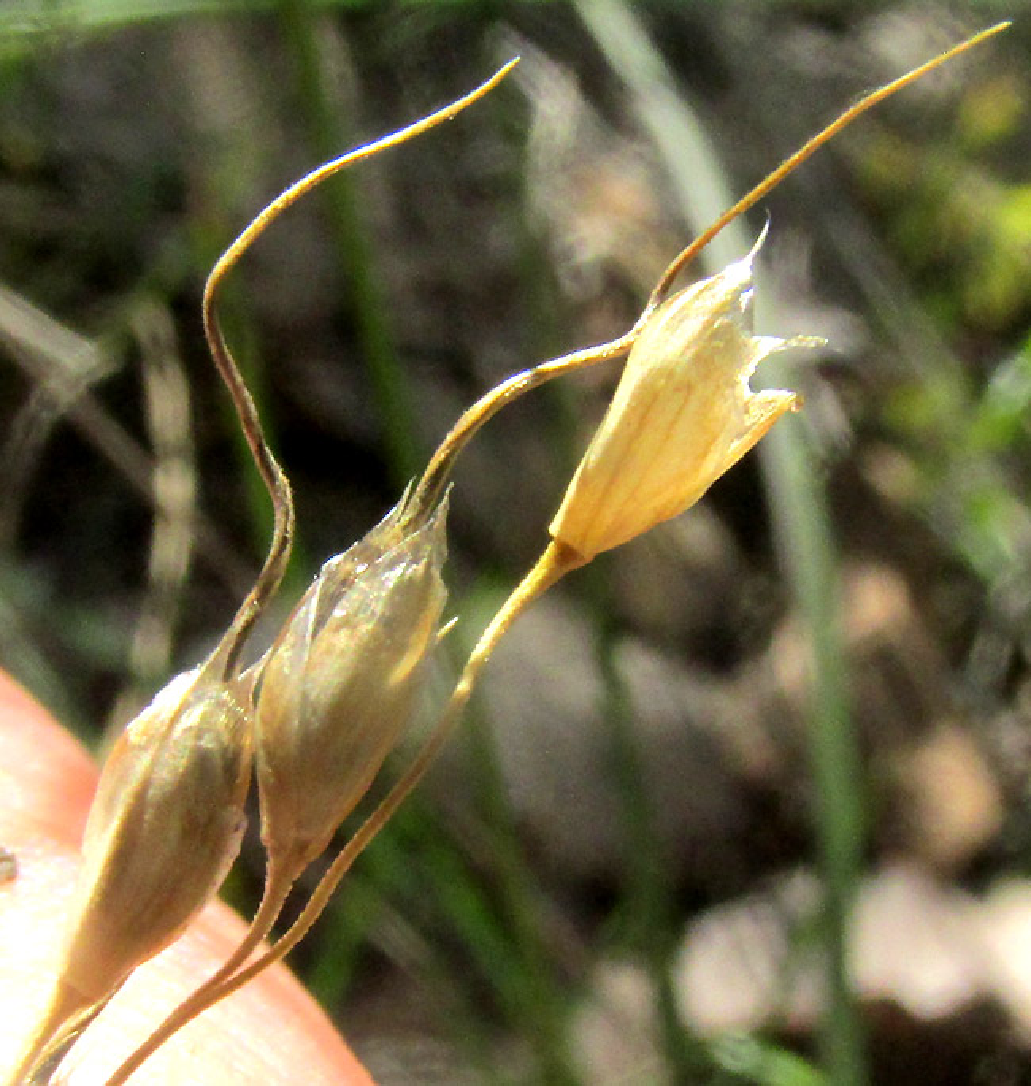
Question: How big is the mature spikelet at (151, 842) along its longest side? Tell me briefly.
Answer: It's 0.4 inches long.

